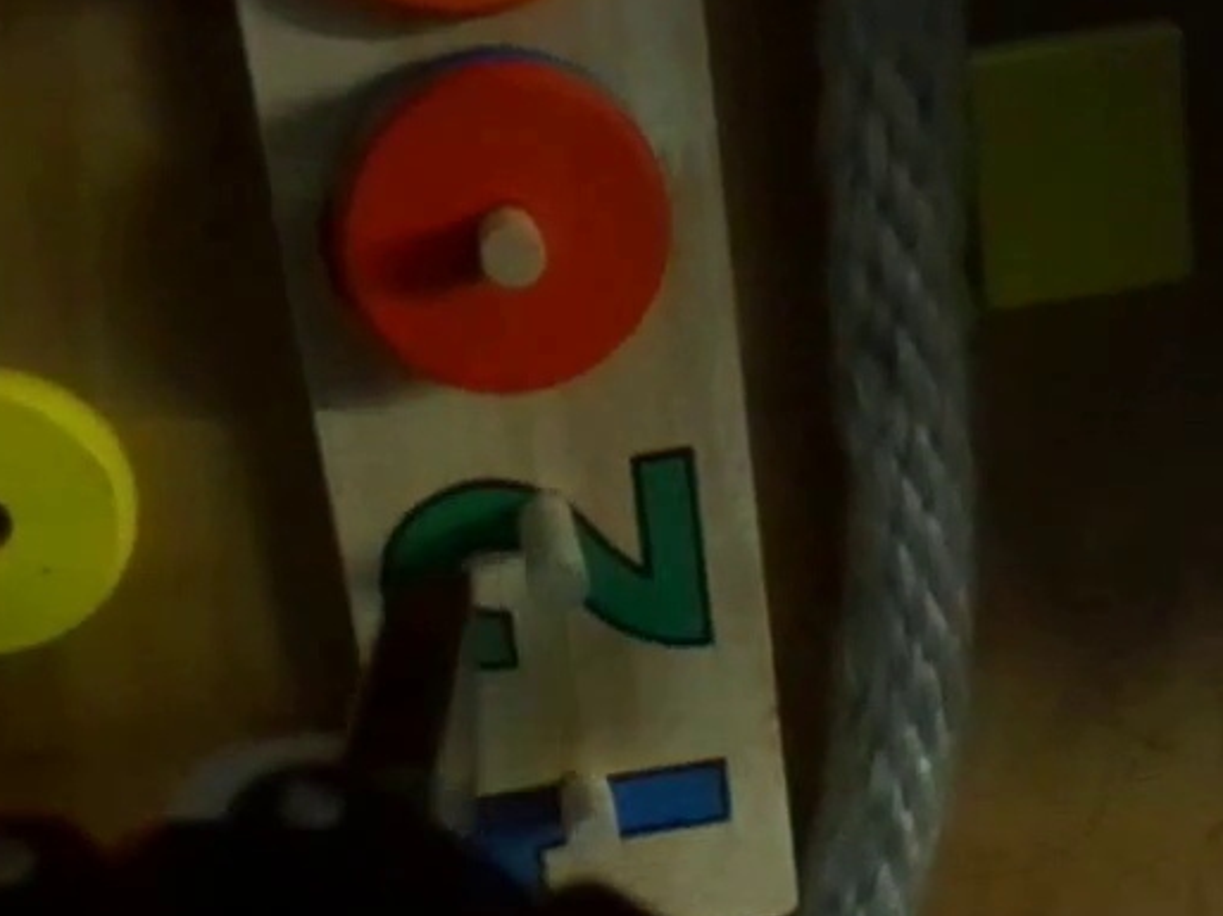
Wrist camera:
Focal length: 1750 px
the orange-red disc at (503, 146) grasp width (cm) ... 3.6
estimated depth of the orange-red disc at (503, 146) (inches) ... 7.4
